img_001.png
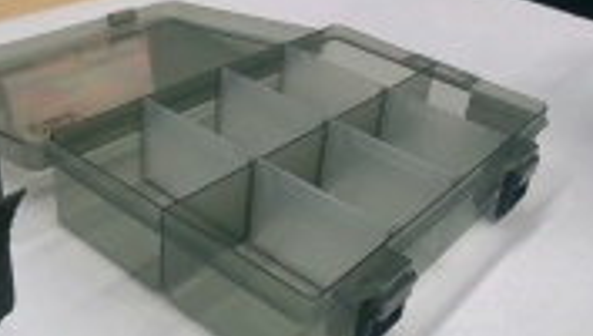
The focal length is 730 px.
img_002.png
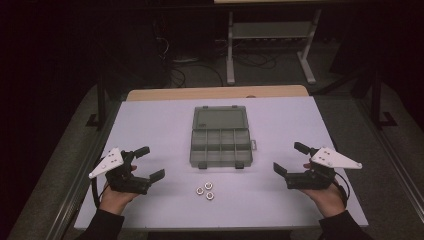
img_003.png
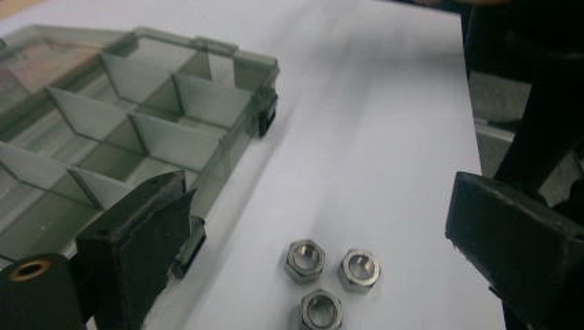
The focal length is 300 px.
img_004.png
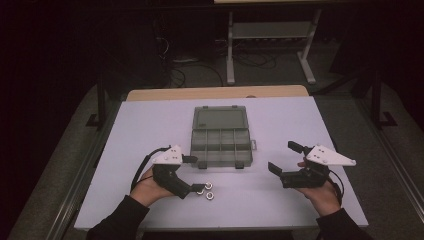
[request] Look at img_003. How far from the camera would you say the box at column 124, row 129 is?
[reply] approximately 18.4 centimetres
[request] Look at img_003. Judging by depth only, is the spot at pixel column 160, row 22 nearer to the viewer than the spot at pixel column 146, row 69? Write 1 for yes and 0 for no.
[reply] 0
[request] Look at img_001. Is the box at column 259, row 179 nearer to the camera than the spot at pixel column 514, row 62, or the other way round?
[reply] the box at column 259, row 179
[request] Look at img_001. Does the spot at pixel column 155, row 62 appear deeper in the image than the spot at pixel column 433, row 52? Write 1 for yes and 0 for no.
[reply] 0
